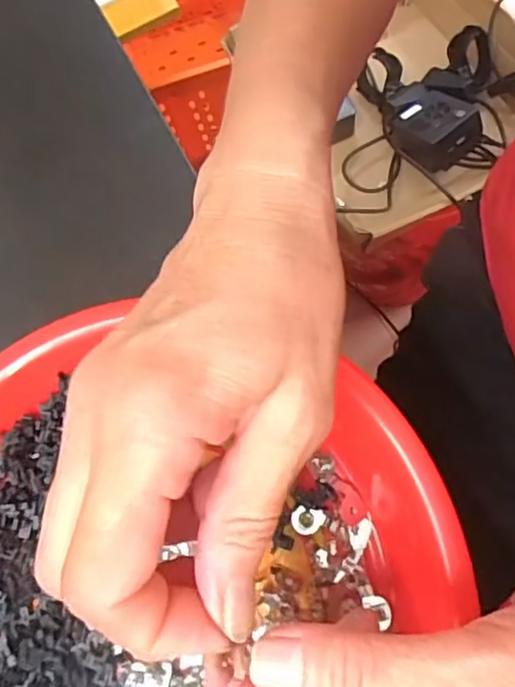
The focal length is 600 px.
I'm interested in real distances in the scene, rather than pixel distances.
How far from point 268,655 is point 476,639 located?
0.176ft

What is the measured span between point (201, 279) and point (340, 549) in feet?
0.457

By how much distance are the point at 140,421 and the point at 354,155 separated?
25.41 inches

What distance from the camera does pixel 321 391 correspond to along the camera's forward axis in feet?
0.544

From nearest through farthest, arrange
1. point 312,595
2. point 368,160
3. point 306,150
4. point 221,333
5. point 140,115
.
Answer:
point 221,333
point 306,150
point 312,595
point 140,115
point 368,160

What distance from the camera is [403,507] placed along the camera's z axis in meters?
0.243

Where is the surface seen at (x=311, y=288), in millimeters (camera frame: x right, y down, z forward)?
(15, -17, 168)

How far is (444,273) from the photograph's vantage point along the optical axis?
1.476ft

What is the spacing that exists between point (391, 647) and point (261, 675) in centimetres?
3.5

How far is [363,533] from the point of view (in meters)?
0.251

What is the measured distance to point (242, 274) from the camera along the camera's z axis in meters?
0.162

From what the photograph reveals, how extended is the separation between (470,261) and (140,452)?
0.362m

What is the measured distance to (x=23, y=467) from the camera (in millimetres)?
268

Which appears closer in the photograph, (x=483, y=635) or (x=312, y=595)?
(x=483, y=635)

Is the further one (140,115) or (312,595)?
(140,115)

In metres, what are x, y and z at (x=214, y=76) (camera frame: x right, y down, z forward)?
(-0.066, -0.420, 0.886)

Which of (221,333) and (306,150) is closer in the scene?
(221,333)

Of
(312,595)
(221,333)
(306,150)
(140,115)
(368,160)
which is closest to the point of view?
(221,333)

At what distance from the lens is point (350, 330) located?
1013 millimetres

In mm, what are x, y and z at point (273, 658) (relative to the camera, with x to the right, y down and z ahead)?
(5, 81, 174)

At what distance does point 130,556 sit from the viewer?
0.149 meters

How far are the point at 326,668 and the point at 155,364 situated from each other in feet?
0.295

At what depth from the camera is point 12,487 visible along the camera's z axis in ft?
0.874
